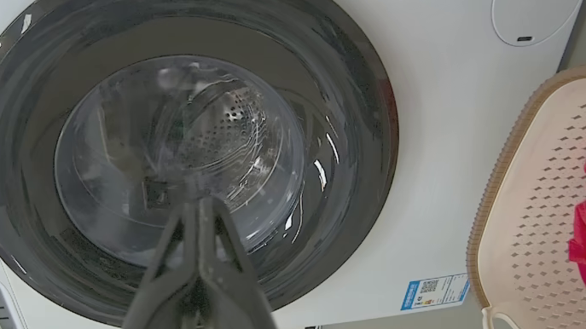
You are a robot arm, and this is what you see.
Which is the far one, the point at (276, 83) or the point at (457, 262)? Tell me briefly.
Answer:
The point at (457, 262) is farther.
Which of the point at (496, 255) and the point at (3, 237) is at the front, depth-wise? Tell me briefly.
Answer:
I'd say the point at (3, 237).
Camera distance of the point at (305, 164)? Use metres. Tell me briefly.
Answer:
Its depth is about 0.550 metres.
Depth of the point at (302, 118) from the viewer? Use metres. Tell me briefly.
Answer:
Roughly 0.518 metres.
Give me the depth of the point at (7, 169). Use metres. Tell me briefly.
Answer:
Depth: 0.418 metres.
